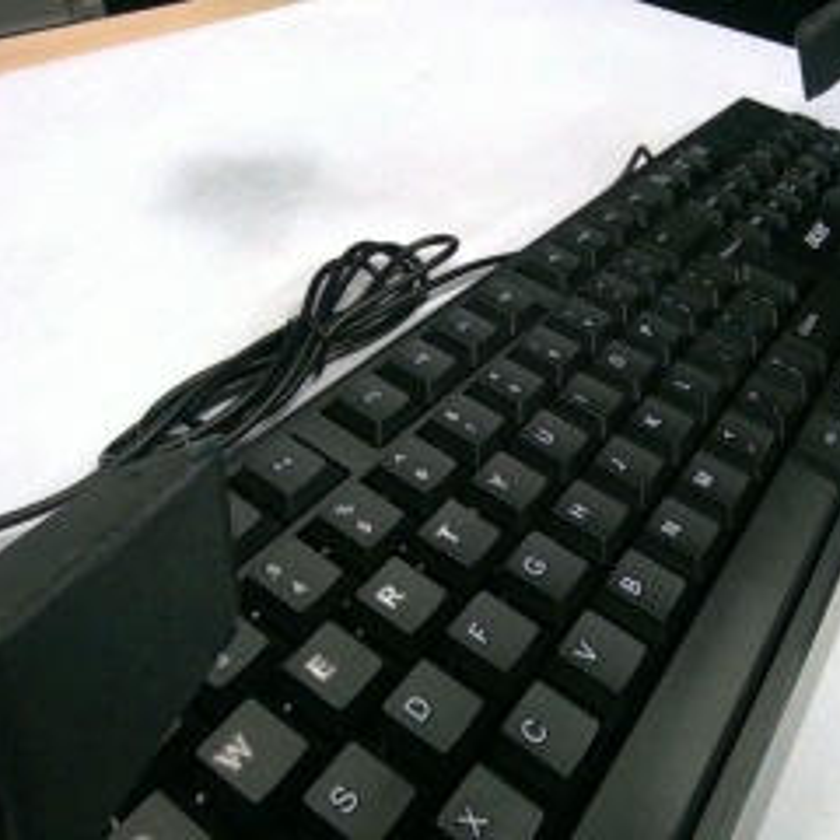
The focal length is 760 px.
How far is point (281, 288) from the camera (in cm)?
25.0
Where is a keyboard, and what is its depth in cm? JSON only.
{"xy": [547, 516], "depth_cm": 16.9}
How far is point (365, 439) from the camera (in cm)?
18.1
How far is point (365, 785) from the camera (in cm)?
12.3
